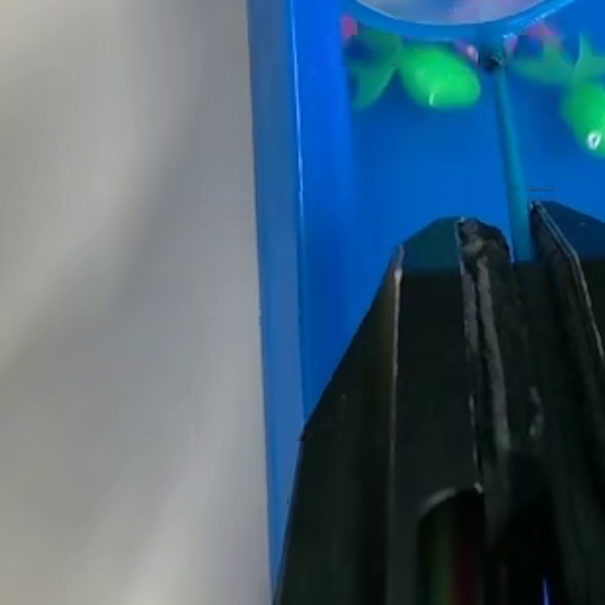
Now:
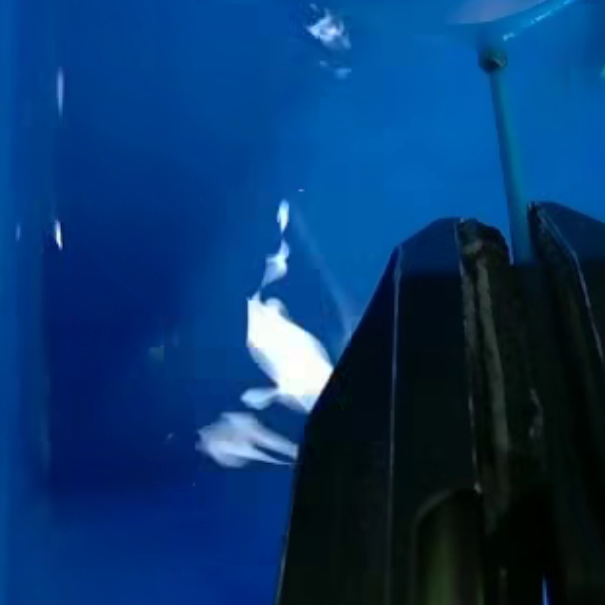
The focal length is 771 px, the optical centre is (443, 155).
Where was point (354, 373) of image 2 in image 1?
on the gripper
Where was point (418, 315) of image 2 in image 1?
on the gripper
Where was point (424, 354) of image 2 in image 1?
on the gripper
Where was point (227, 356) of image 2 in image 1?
out of view
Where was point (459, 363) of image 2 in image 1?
on the gripper
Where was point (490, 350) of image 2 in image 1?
on the gripper
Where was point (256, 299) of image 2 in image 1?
out of view
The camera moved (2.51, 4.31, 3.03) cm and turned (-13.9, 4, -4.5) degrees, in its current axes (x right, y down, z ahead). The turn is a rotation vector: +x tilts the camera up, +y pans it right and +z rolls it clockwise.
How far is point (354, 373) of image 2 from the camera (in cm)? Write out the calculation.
Match in image 1: it moves with the camera, so can't triangulate
Depth by eye ≈ 6.5 cm
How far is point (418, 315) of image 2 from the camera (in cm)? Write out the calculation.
Match in image 1: it moves with the camera, so can't triangulate
Depth by eye ≈ 6.9 cm
